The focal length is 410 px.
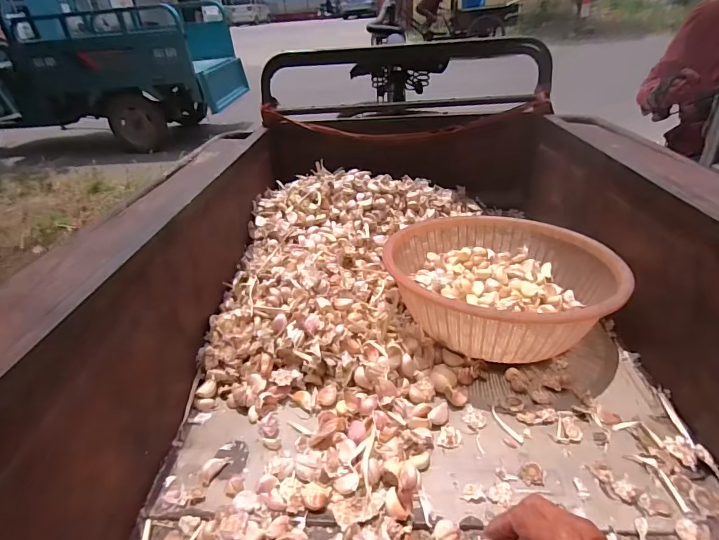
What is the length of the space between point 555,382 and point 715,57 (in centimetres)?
124.2

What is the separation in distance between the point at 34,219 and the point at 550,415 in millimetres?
2811

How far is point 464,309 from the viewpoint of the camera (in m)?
0.520

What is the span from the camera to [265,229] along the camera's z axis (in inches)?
32.17

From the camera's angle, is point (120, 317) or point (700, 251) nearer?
point (120, 317)

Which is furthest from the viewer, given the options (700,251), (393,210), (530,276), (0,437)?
(393,210)

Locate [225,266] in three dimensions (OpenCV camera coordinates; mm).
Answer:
(-231, -7, 707)

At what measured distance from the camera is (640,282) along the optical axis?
0.583 meters

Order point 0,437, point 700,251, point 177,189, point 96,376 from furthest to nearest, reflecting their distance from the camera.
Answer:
1. point 177,189
2. point 700,251
3. point 96,376
4. point 0,437

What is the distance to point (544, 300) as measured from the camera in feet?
2.198

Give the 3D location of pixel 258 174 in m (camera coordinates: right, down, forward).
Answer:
(-0.226, -0.214, 0.918)

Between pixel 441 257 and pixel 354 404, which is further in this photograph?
pixel 441 257

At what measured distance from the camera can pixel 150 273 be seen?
46.5 centimetres

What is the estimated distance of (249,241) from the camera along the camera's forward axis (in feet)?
2.711

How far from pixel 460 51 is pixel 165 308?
2.967 ft

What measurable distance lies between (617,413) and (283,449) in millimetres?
424

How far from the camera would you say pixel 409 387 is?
1.832 ft

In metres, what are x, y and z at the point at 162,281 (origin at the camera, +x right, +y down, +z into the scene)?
(-0.238, 0.014, 0.493)

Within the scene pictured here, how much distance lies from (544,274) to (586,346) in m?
0.152

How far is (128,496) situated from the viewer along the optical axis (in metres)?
0.423

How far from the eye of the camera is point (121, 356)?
410mm

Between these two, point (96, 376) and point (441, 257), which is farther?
point (441, 257)

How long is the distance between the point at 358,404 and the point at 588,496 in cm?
27.1
